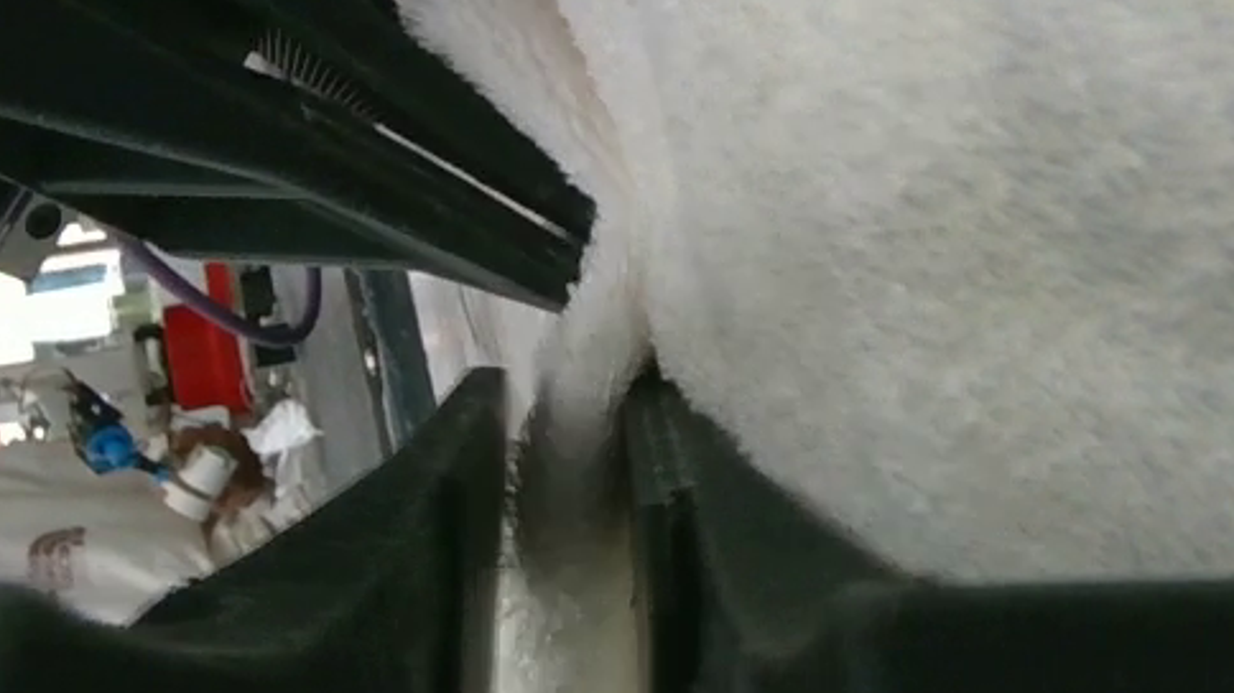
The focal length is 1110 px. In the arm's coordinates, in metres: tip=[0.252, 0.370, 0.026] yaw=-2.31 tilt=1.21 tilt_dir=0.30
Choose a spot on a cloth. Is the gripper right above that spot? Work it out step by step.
Cloth: pixel (1079, 24)
Going straight down, the gripper lands at: (679, 363)
Gap right in the image ≈ 0.063 m
Gap up in the image ≈ 0.057 m
Image right, in the arm's axes = (cos(yaw), sin(yaw)) = (cos(-2.31), sin(-2.31)) = (-0.674, -0.739)
Image up, in the arm's axes = (-sin(yaw), cos(yaw)) = (0.739, -0.674)
Move = gap right * image right + gap up * image up = 0.063 * (-0.674, -0.739) + 0.057 * (0.739, -0.674) = (0.000, -0.085) m
New position = tip + move = (0.252, 0.370) + (0.000, -0.085) = (0.252, 0.285) m
Distance to move = sqrt(0.000^2 + (-0.085)^2) = 0.085 m
Lined up (within 0.02 m)? 0.085 >= 0.02, so no
